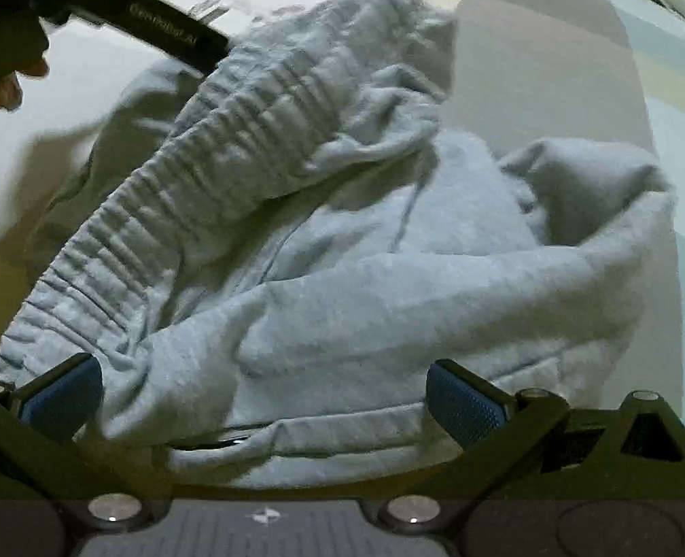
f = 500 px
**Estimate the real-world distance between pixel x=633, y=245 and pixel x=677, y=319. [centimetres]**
17.4 centimetres.

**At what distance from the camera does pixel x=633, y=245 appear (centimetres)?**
16.2 centimetres.

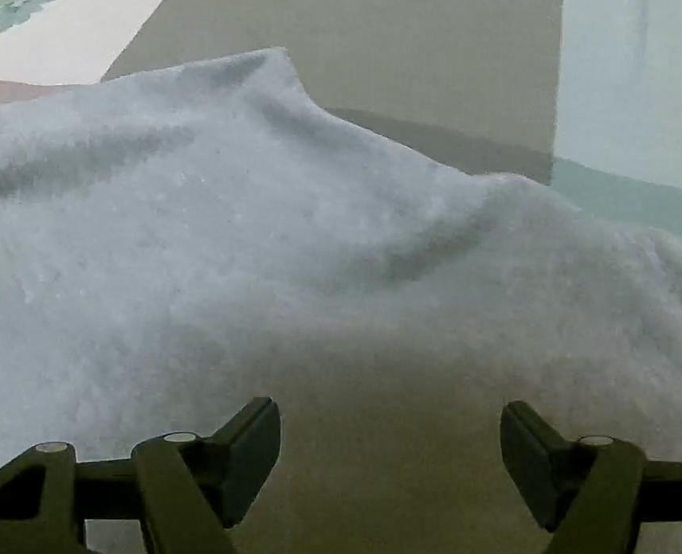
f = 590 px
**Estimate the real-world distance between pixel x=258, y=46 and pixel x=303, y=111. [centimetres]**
6.7 centimetres.

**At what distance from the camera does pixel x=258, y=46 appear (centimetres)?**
29.7 centimetres.

